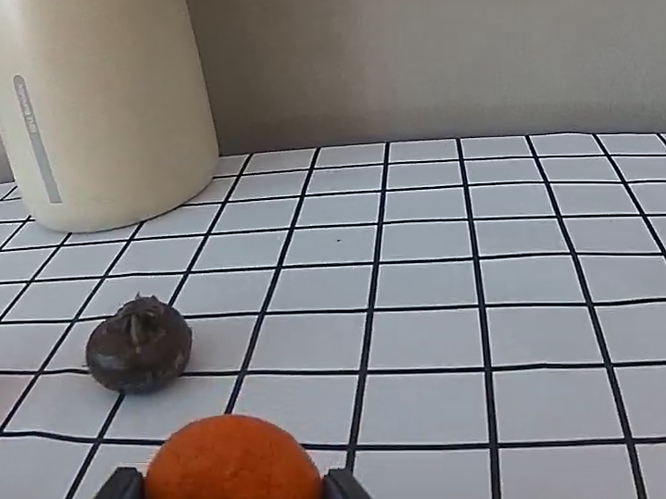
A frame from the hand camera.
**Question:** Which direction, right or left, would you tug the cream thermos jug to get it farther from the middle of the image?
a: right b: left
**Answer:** b

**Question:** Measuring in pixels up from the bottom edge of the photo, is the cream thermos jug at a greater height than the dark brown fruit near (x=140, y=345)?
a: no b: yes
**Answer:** b

